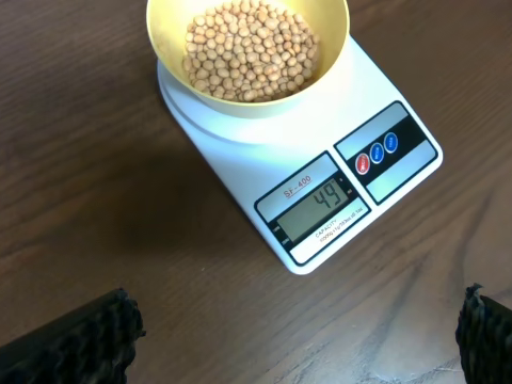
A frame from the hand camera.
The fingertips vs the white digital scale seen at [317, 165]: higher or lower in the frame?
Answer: Lower
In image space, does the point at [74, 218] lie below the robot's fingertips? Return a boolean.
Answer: False
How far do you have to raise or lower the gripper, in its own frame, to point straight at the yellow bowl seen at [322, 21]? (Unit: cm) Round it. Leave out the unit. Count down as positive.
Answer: -7
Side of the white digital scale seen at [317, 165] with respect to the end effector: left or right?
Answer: right
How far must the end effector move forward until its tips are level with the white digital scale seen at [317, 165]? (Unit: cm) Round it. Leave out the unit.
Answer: 16
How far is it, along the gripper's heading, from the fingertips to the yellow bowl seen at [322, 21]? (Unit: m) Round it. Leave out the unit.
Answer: 0.19
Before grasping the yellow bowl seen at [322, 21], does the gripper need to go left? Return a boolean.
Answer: False
